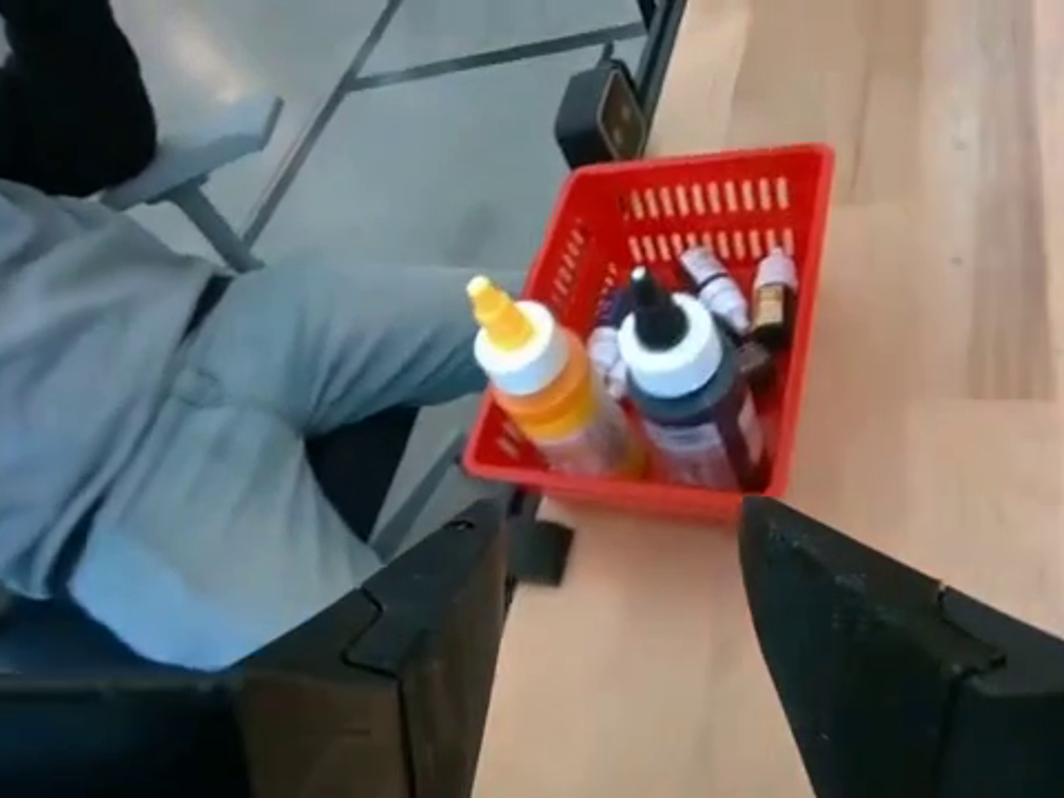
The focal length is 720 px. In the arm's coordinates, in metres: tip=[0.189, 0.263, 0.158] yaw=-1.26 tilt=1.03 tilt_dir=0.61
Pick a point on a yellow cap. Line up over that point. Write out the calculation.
Yellow cap: at (499, 318)
Where the gripper would land: (801, 715)
Error right in the image: about -0.051 m
Error up in the image: about 0.096 m
Image right, in the arm's axes = (cos(yaw), sin(yaw)) = (cos(-1.26), sin(-1.26)) = (0.306, -0.952)
Image up, in the arm's axes = (-sin(yaw), cos(yaw)) = (0.952, 0.306)
Move = error right * image right + error up * image up = -0.051 * (0.306, -0.952) + 0.096 * (0.952, 0.306) = (0.076, 0.078) m
New position = tip + move = (0.189, 0.263) + (0.076, 0.078) = (0.265, 0.341) m
Length of the move = sqrt(0.076^2 + 0.078^2) = 0.109 m
Lined up already (within 0.02 m)? 0.109 >= 0.02, so no
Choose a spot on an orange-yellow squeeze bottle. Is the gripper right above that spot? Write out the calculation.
Orange-yellow squeeze bottle: at (550, 391)
Where the gripper would land: (801, 715)
Error right in the image: about -0.047 m
Error up in the image: about 0.086 m
Image right, in the arm's axes = (cos(yaw), sin(yaw)) = (cos(-1.26), sin(-1.26)) = (0.306, -0.952)
Image up, in the arm's axes = (-sin(yaw), cos(yaw)) = (0.952, 0.306)
Move = error right * image right + error up * image up = -0.047 * (0.306, -0.952) + 0.086 * (0.952, 0.306) = (0.067, 0.071) m
New position = tip + move = (0.189, 0.263) + (0.067, 0.071) = (0.256, 0.334) m
Length of the move = sqrt(0.067^2 + 0.071^2) = 0.098 m
Lined up (within 0.02 m)? 0.098 >= 0.02, so no
